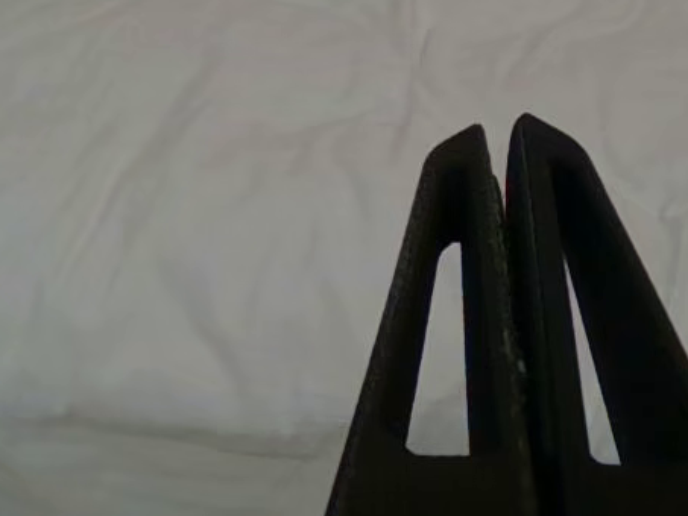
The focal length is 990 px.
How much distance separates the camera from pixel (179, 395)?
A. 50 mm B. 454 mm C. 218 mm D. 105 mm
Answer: B
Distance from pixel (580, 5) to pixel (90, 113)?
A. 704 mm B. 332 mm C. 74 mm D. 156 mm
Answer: B
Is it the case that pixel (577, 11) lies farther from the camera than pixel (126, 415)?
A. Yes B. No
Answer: A
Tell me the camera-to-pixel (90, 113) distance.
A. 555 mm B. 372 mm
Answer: A
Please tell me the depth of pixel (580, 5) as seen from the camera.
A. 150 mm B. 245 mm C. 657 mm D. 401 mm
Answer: C
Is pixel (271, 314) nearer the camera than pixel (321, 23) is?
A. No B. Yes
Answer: B
